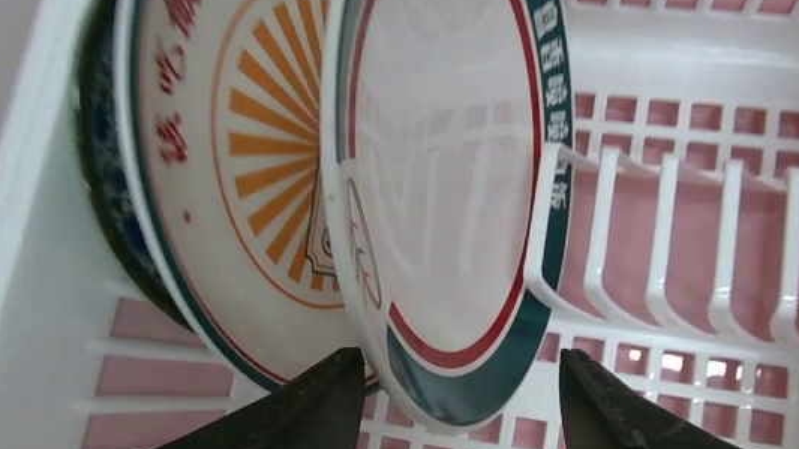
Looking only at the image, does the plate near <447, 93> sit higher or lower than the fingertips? The plate near <447, 93> is higher in the image.
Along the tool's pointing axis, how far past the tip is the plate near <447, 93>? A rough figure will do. I'd say 8 cm.
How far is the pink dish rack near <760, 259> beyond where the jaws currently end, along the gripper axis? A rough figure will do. The pink dish rack near <760, 259> is 9 cm ahead.
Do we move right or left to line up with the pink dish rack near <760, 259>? Right for the pink dish rack near <760, 259>.
